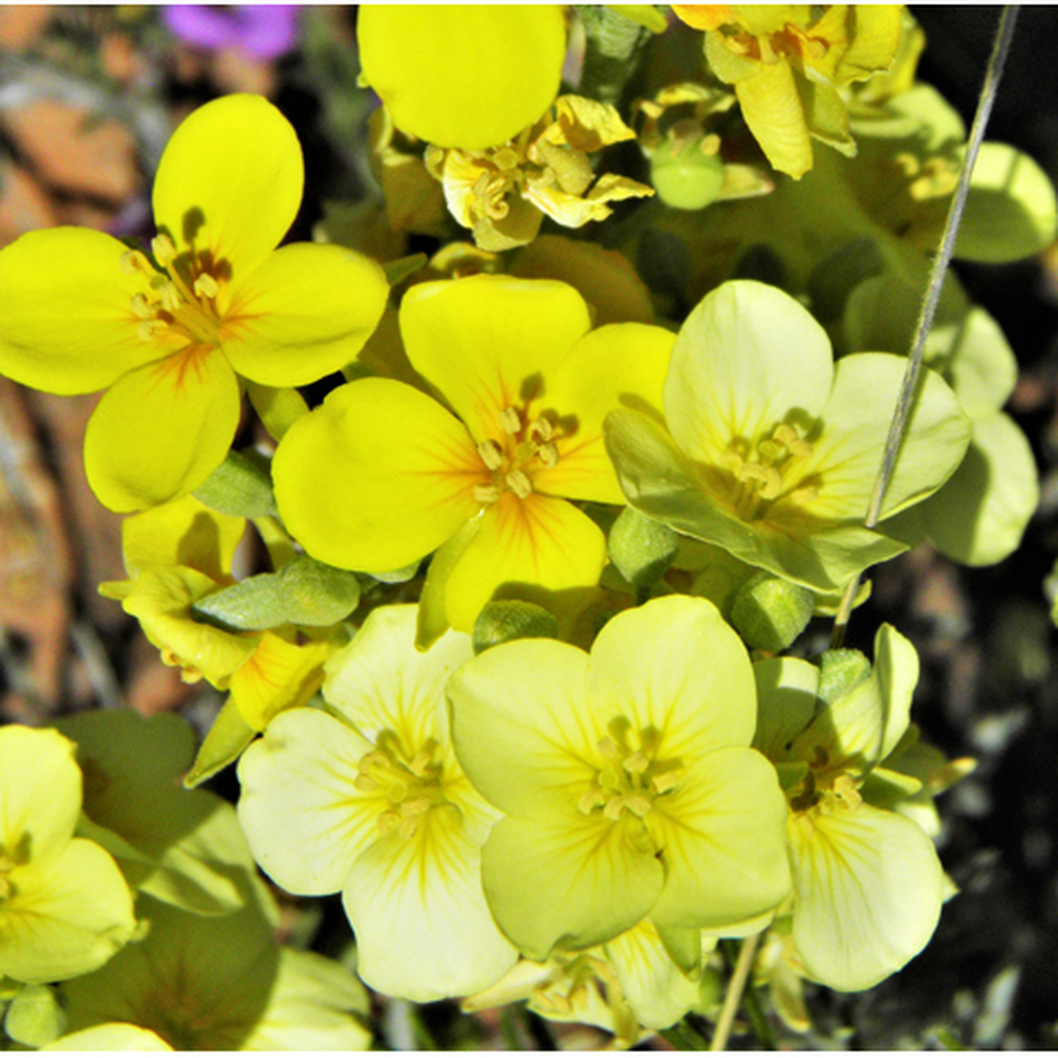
Camera-to-yellow petal at (375, 477) range in inches? Reply in plain English.
Answer: Relative to the camera, the yellow petal at (375, 477) sits at a depth of 3.7 in.
Find the depth of the green seed pod at (772, 611). Report lengths in inches. Reply in plain English.
Answer: From the lens, the green seed pod at (772, 611) is about 3.7 in away.
How far are the green seed pod at (772, 611) and the yellow petal at (375, 477) from each other in inches? Reply in plain English.
Answer: The yellow petal at (375, 477) lies at a distance from the green seed pod at (772, 611) of about 0.8 in.
Give the depth of the green leaf at (285, 598) relative to the camera. Report lengths in inches. Reply in plain English.
Answer: The green leaf at (285, 598) has a depth from the camera of 3.8 in.
How far away does the flower petal at (719, 519) sit from the point where this was shot in inches? Reply in plain English.
Answer: The flower petal at (719, 519) has a depth from the camera of 3.7 in.
